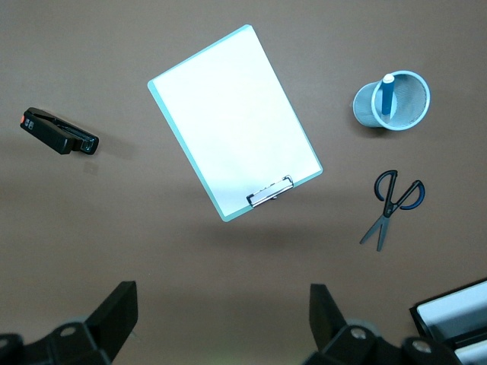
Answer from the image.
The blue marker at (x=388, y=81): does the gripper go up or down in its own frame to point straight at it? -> Up.
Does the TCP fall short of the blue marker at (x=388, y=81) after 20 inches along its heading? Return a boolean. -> false
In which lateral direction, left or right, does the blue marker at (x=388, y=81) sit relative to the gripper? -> Right.
